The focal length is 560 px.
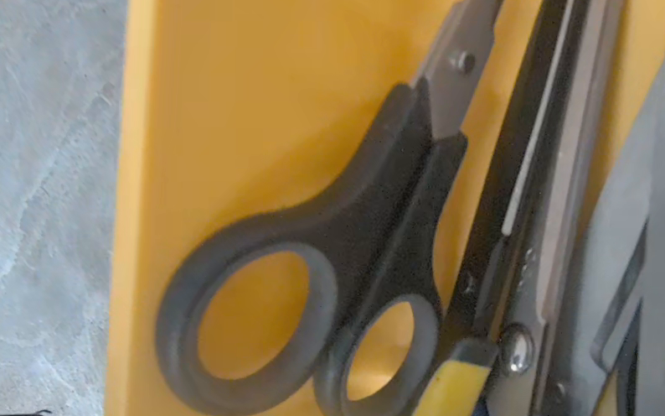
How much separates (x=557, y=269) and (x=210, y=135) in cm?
6.7

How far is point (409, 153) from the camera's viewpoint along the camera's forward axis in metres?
0.113

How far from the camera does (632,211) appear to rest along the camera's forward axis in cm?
10.1

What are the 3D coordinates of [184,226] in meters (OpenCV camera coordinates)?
(-0.023, 0.004, 0.104)

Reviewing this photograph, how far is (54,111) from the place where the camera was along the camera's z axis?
0.256 metres

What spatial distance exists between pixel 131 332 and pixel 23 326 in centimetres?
19.7

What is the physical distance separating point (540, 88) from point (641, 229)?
1.30 inches

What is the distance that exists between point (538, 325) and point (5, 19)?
0.813 ft

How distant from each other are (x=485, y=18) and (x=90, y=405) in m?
0.210

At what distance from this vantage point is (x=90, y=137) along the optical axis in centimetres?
24.0

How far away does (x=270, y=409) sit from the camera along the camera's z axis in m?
0.121

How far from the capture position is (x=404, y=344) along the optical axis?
0.404 feet

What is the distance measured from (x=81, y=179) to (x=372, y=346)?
0.526 ft

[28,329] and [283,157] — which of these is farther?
[28,329]

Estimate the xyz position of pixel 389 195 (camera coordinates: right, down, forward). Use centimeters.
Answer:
(1.2, -0.2, 11.3)

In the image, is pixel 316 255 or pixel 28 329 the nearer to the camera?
pixel 316 255

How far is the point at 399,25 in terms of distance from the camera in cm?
12.2

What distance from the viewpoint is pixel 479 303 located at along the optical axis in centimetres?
11.4

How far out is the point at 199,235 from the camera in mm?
105

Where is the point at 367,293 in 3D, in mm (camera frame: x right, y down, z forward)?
(7, 16, 113)
